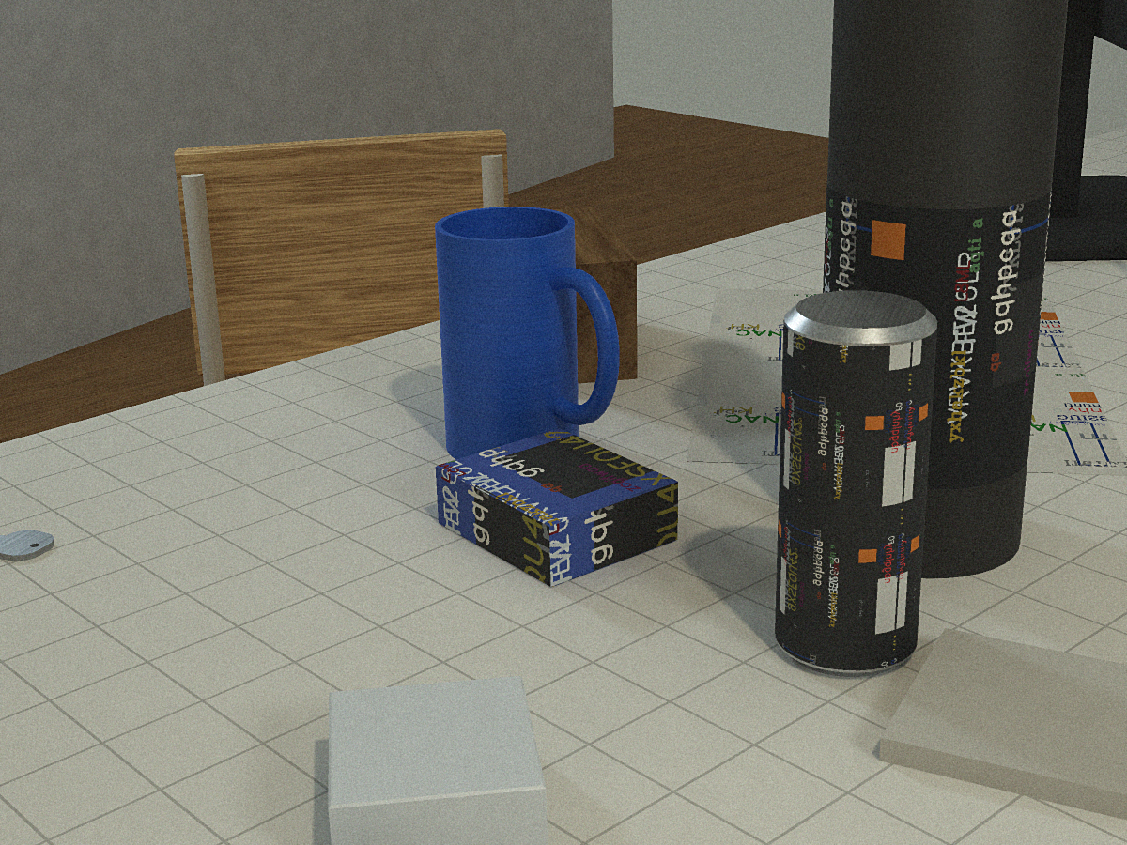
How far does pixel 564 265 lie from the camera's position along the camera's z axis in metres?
0.763

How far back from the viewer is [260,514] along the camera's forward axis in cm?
74.0

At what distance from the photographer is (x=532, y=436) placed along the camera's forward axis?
779mm

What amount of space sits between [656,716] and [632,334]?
0.356 m

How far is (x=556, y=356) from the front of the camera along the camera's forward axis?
0.773 metres

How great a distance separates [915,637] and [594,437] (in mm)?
261

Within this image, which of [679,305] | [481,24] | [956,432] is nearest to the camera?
[956,432]

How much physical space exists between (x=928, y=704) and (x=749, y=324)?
1.509ft

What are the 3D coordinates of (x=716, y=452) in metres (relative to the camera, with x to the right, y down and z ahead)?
(0.075, 0.015, 0.798)

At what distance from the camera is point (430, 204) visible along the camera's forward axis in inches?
82.86

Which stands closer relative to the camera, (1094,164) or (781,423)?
(781,423)

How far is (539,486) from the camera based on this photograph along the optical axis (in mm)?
691

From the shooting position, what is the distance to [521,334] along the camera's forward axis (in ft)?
2.493

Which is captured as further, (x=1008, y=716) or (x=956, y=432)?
(x=956, y=432)

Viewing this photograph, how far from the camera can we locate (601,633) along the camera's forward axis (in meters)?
0.629

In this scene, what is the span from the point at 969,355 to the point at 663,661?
0.169 m

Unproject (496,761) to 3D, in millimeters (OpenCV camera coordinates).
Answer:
(-21, 104, 496)
